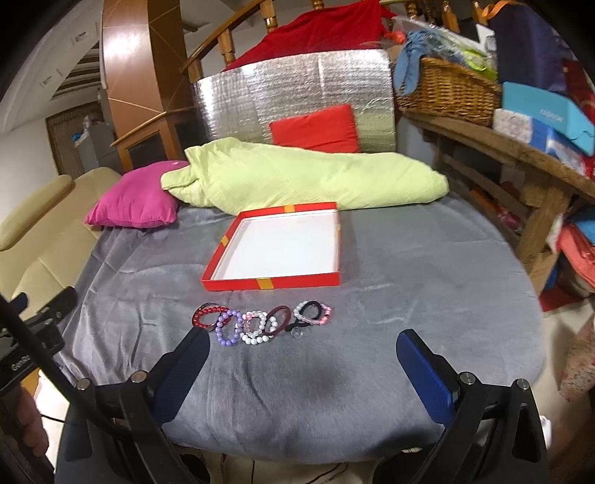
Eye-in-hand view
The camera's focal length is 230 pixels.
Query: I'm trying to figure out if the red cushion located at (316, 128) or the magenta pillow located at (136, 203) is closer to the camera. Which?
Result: magenta pillow
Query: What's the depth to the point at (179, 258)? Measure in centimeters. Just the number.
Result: 62.1
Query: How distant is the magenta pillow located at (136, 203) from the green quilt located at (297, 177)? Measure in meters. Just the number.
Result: 0.601
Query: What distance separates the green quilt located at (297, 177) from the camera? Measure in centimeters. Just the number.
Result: 60.1
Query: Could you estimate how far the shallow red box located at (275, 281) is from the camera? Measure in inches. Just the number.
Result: 16.2
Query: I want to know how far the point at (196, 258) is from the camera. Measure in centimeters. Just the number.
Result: 59.7
